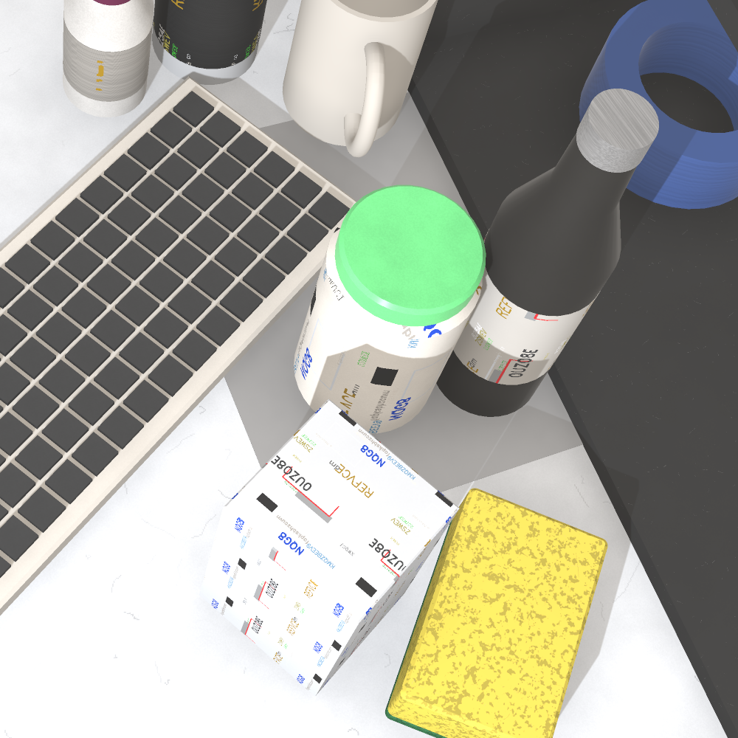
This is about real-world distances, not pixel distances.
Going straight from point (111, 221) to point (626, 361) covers 285 mm.
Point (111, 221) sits 825 mm from the camera.
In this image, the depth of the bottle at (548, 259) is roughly 698 mm.
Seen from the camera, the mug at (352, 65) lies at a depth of 824 mm.
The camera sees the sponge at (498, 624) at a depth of 738 mm.
